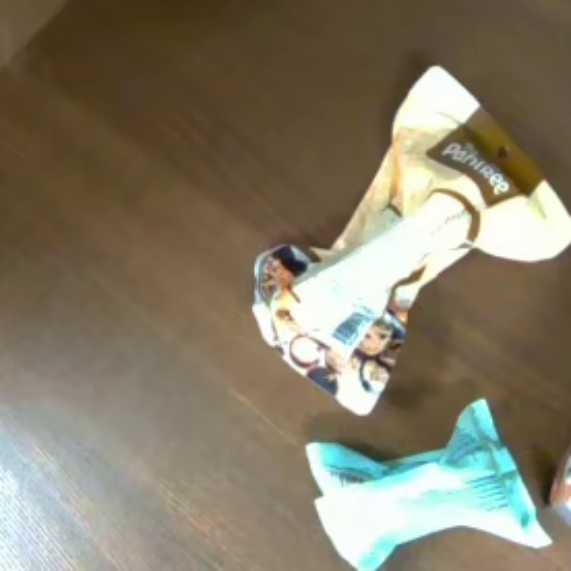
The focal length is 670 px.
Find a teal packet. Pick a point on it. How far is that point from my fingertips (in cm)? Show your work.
Where the fingertips would meet: pixel (286, 458), depth: about 9.5 cm
Teal packet: pixel (454, 487), depth: about 36.2 cm
Forward = object depth - fingertip depth = 36.2 - 9.5 = 26.7 cm
Right of the fingertips: about 8.8 cm
Down from the fingertips: about 11.0 cm
Total distance = sqrt(forward^2 + right^2 + down^2) = sqrt(26.7^2 + 8.8^2 + 11.0^2) = 30.2 cm
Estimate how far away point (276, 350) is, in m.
0.453
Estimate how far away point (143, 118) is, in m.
0.546
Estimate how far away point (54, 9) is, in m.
0.606
